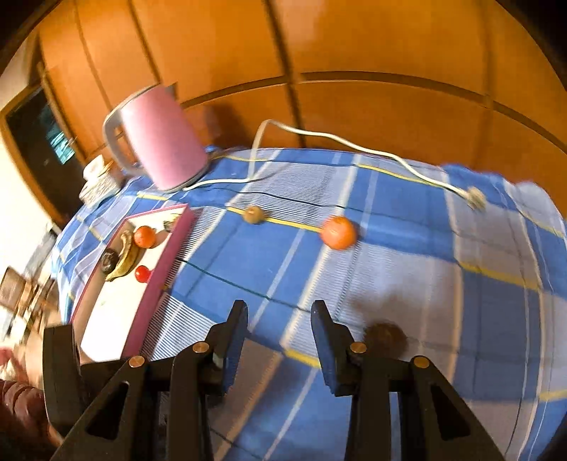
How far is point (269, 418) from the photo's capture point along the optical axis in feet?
0.491

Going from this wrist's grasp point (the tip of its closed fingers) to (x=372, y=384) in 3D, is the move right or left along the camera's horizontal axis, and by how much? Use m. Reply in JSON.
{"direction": "right", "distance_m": 0.029}

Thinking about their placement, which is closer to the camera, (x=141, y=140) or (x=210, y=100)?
(x=141, y=140)

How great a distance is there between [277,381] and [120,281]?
11.91 inches

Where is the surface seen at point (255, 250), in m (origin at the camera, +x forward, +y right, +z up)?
(0.279, -0.030, -0.004)

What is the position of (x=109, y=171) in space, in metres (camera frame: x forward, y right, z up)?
(0.553, -0.587, 0.263)

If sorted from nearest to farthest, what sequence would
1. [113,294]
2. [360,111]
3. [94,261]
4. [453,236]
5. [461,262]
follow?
[461,262]
[453,236]
[113,294]
[360,111]
[94,261]

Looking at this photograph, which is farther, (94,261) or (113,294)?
(94,261)

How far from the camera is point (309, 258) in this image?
0.843 ft

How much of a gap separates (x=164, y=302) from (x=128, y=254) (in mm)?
129

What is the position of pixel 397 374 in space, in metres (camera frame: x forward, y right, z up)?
(0.062, 0.043, -0.047)

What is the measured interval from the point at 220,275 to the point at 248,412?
16.5cm

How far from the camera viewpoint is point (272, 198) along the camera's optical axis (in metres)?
0.336

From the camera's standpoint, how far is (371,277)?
223mm

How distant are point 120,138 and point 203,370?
41.09 inches

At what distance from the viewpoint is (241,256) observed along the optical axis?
0.278 metres

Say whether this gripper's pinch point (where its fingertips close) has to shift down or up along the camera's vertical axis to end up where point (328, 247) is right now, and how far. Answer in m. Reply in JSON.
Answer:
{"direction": "up", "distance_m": 0.037}

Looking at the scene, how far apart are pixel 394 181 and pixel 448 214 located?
10.3 cm

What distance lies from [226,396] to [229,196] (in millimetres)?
300

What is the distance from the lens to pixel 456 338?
151 millimetres

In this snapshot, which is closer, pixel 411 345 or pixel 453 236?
pixel 411 345

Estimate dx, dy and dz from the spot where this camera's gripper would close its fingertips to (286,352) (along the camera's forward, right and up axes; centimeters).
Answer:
(6.2, 0.6, -6.3)

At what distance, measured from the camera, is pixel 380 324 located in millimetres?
171

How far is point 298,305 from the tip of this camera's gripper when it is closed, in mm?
97

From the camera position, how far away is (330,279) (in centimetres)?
23.3

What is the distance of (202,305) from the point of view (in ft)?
0.789

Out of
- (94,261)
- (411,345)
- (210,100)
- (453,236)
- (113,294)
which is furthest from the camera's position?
(210,100)
